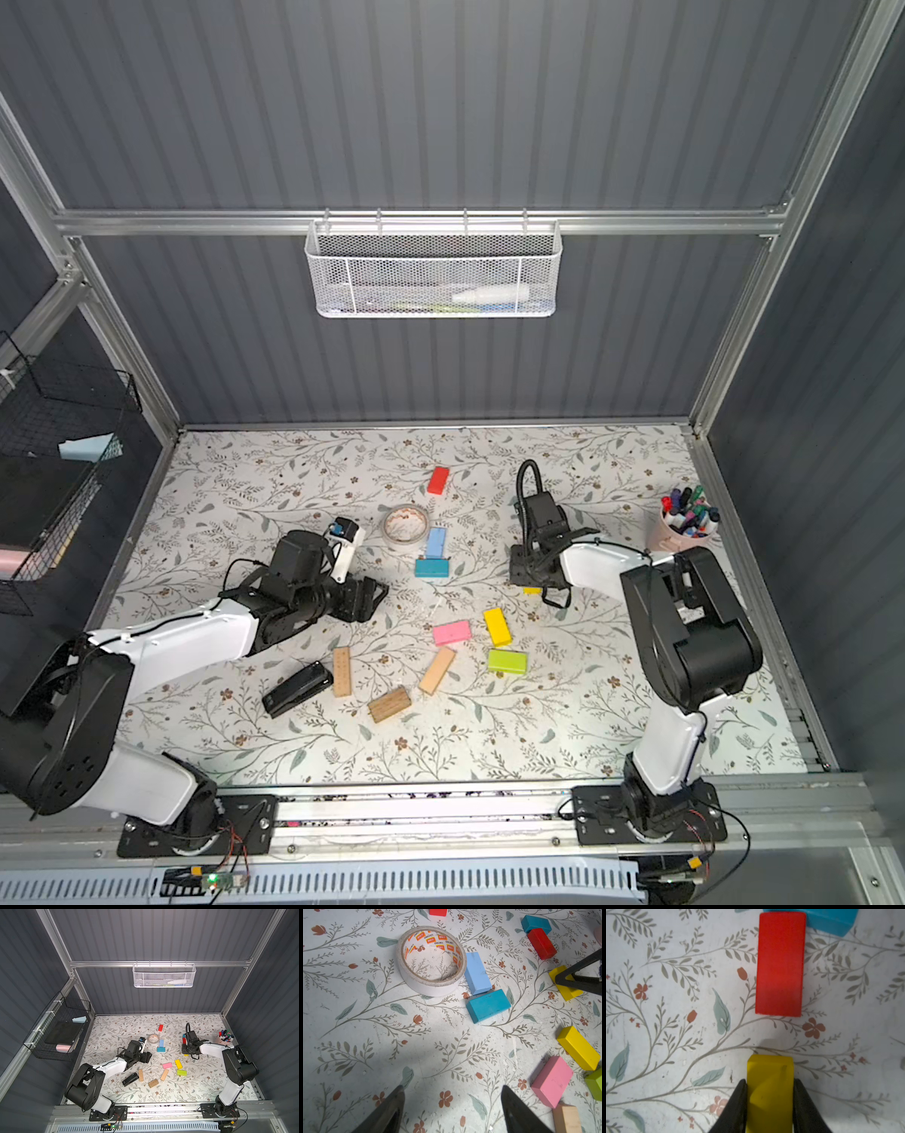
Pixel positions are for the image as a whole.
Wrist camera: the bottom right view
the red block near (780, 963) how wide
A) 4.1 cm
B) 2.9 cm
B)
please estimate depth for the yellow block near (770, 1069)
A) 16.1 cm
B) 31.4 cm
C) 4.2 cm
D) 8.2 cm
D)
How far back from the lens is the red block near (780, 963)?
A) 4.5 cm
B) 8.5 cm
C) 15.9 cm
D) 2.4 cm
B)
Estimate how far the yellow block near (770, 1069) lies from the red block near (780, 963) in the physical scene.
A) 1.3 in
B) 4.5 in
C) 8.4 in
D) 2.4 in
D)
